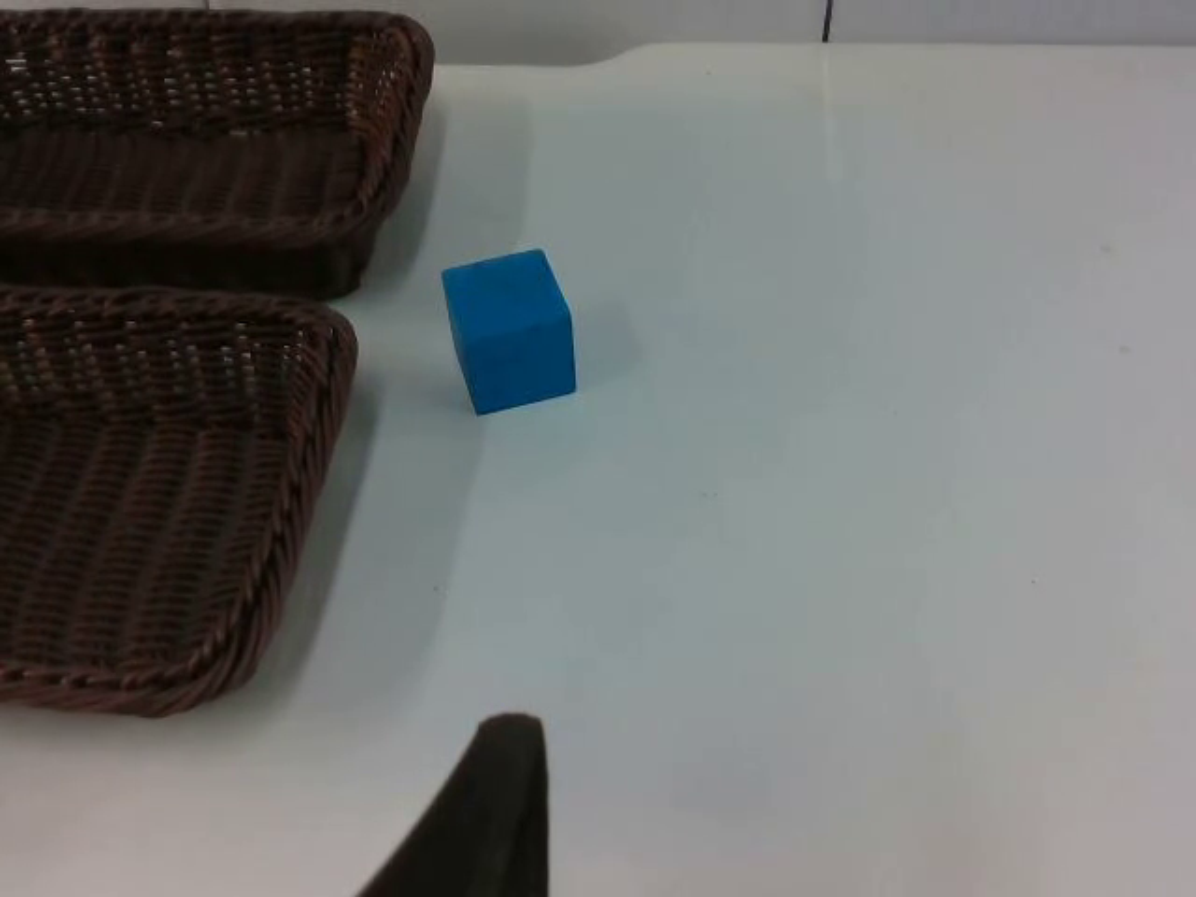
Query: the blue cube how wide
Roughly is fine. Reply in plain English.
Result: Around 5 cm, I'd say.
